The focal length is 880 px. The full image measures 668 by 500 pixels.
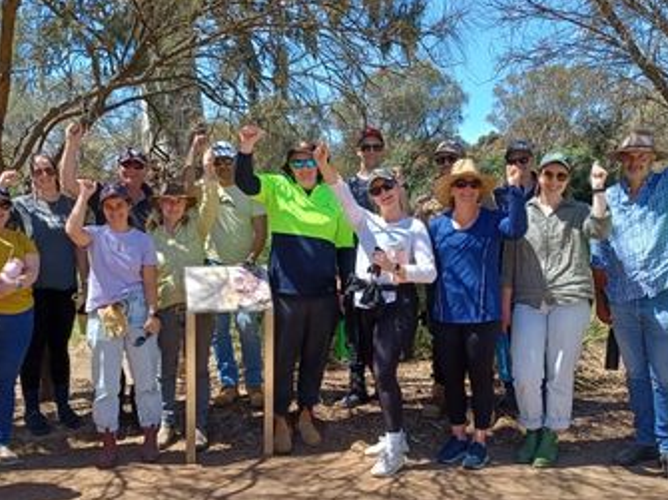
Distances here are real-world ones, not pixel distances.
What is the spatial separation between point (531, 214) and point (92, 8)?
11.4 ft

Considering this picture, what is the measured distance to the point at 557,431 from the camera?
5.51 m

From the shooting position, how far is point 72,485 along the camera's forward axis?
16.8 feet

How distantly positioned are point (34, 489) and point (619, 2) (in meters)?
5.15

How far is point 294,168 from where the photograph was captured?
5.61 meters

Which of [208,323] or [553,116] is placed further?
[553,116]

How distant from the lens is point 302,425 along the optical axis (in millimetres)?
5861

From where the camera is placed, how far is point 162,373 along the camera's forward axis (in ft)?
18.9

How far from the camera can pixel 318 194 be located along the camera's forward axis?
5603 mm

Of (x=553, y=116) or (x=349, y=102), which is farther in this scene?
(x=553, y=116)

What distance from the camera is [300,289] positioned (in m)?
5.44

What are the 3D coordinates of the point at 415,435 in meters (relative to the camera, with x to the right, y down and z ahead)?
(0.56, 1.27, 6.02)

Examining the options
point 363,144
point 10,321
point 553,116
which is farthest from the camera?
point 553,116

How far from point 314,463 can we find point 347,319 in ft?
3.68

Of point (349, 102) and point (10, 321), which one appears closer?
point (10, 321)

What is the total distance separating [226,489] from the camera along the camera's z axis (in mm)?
5022

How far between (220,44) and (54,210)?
1.87 meters

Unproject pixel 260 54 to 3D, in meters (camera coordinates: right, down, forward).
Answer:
(-0.56, -1.49, 6.74)

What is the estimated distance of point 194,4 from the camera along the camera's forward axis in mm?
6085

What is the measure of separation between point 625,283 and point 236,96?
3403 millimetres

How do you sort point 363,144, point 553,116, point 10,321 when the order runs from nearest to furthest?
1. point 10,321
2. point 363,144
3. point 553,116

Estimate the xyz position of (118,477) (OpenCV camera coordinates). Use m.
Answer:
(-1.28, 1.35, 5.22)

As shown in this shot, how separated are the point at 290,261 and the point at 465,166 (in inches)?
48.0
